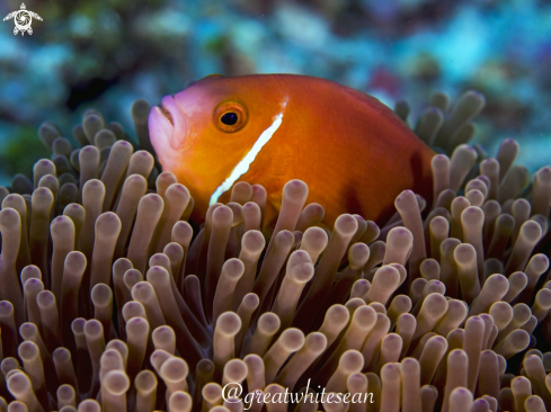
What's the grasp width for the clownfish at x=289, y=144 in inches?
1.4 inches
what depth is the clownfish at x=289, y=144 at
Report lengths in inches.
7.7 inches
